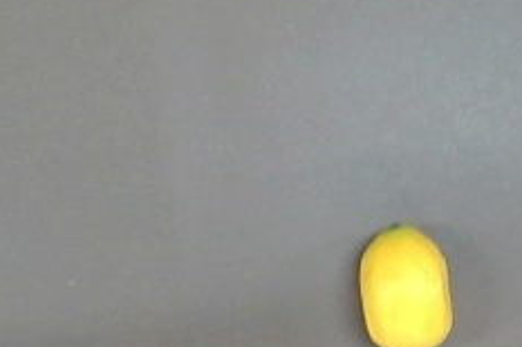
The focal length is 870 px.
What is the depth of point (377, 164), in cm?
60.9
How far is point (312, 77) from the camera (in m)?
0.604
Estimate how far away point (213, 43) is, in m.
0.604
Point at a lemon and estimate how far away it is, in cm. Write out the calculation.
Position in the image: (402, 265)
Opposite edges: (361, 298), (448, 288)
Size in pixels = sqrt((448 - 361)**2 + (298 - 288)**2) = 88 px
Real size ~ 5.7 cm
Depth = focal length * real size / size in pixels = 870 * 5.7 / 88 = 56.4 cm
